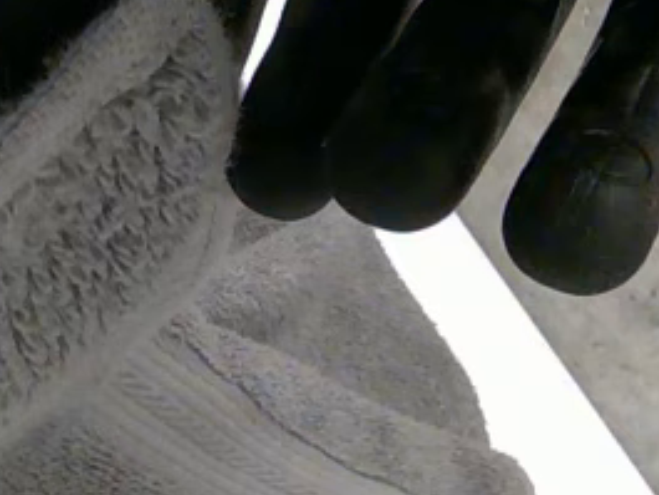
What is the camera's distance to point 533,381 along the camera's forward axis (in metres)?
0.618

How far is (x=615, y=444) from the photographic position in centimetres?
64.2

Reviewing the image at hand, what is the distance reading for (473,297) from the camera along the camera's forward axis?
0.635 meters

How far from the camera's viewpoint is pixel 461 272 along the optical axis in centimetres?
64.6

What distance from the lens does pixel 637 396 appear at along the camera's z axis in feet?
2.112

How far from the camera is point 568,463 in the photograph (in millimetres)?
579

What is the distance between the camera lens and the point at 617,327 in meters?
0.650

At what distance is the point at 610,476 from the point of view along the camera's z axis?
1.988ft
